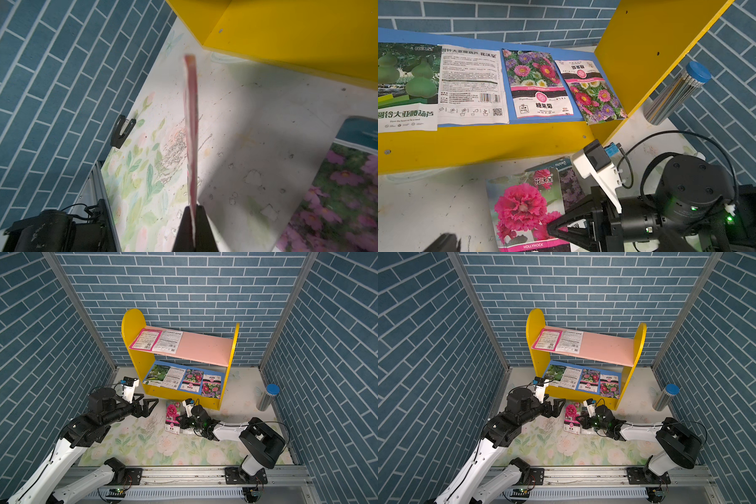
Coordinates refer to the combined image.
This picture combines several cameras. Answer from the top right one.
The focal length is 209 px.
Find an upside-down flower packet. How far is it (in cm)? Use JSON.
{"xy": [590, 92], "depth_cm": 46.6}
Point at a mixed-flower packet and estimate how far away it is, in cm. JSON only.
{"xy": [538, 84], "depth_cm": 42.0}
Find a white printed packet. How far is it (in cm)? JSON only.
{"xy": [470, 84], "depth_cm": 36.0}
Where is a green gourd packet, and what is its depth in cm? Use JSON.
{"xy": [391, 84], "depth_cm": 31.0}
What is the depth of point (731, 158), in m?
0.681
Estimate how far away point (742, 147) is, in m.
0.652
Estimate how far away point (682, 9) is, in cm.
34.2
